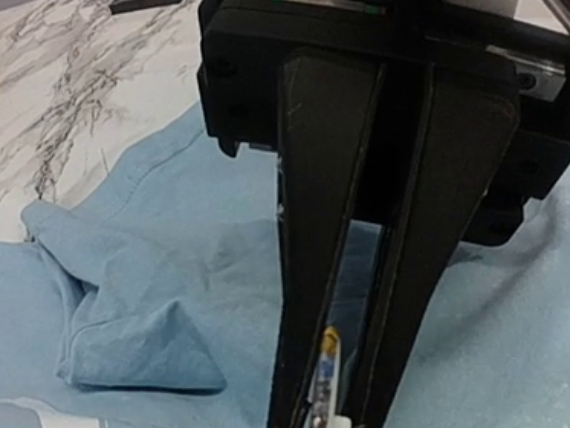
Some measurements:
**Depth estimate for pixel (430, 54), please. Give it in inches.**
4

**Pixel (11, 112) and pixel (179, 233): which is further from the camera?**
pixel (11, 112)

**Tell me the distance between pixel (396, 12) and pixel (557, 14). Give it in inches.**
12

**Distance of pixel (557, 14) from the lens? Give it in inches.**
13

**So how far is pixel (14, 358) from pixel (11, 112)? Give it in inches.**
9

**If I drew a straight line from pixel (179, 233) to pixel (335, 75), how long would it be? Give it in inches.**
5

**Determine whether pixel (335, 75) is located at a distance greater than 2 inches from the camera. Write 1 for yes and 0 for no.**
1

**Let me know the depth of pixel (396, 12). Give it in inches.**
4

